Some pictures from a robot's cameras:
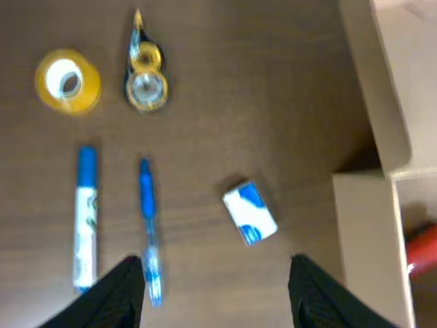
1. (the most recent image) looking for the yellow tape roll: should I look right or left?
Left
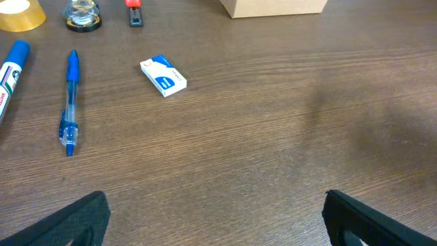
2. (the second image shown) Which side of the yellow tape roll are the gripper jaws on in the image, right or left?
Right
